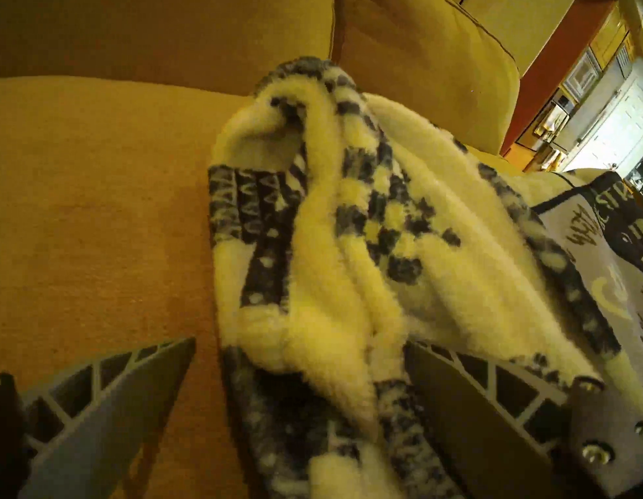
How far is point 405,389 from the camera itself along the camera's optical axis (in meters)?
0.09

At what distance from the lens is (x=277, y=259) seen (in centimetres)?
10.8

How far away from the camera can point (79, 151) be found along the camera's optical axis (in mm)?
155

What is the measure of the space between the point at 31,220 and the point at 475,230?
183mm

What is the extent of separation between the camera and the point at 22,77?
0.685 ft

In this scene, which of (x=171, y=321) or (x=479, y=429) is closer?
(x=479, y=429)

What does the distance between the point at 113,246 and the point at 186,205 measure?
0.05 meters

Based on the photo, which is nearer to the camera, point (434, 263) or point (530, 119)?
point (434, 263)

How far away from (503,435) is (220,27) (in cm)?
39.5

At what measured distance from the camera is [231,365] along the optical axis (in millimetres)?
101

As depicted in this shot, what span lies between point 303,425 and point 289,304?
1.39 inches

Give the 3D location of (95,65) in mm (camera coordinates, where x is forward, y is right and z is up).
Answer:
(251, -208, 173)

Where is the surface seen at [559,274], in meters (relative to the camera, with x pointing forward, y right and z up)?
(0.127, 0.100, -0.010)

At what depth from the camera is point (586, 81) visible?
2.93 meters

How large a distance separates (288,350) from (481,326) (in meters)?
0.06

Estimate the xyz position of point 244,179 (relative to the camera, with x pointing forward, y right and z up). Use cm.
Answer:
(15.3, -3.7, 3.4)

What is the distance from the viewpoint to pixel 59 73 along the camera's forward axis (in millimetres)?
235

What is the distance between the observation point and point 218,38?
31.0 cm

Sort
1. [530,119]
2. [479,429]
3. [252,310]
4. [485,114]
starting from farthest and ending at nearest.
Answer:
[530,119], [485,114], [252,310], [479,429]

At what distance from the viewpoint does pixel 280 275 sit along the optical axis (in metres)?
0.10

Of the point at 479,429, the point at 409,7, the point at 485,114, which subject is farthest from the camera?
the point at 485,114

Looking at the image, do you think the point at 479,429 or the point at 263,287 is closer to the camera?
the point at 479,429

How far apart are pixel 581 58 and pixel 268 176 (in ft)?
13.00
